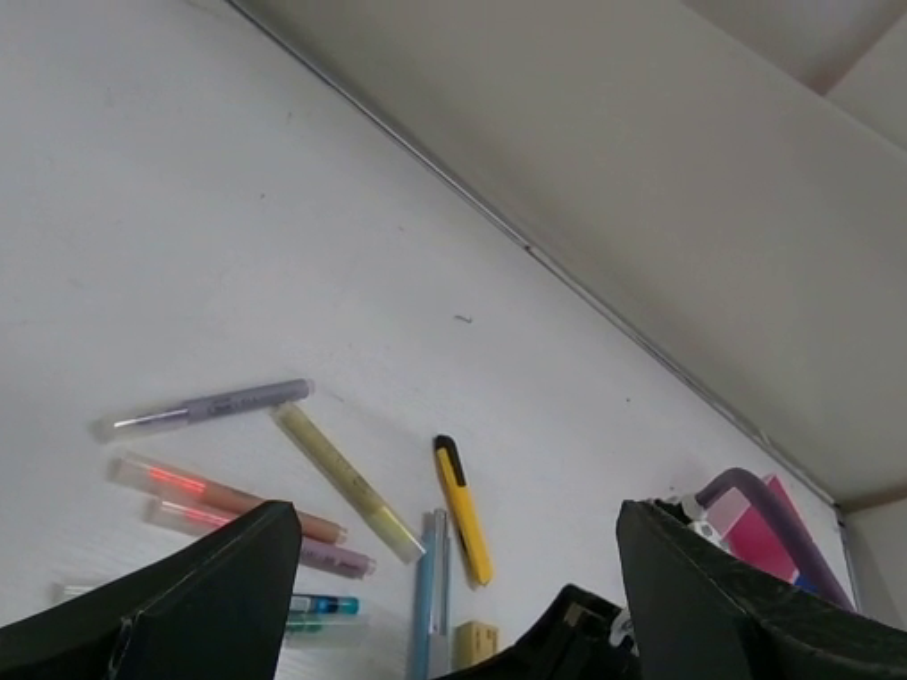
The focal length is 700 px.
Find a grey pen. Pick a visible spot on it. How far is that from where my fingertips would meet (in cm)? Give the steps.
Where the fingertips would meet: at (455, 514), depth ~ 14.9 cm
Grey pen: at (175, 414), depth ~ 34.5 cm
Forward = object depth - fingertip depth = 34.5 - 14.9 = 19.6 cm
Right of the fingertips ~ -14.7 cm
Down from the fingertips ~ -2.8 cm
Straight-line distance = sqrt(forward**2 + right**2 + down**2) = sqrt(19.6**2 + (-14.7)**2 + (-2.8)**2) = 24.7 cm
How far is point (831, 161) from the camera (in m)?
0.593
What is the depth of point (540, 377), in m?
0.584
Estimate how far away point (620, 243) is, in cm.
68.5
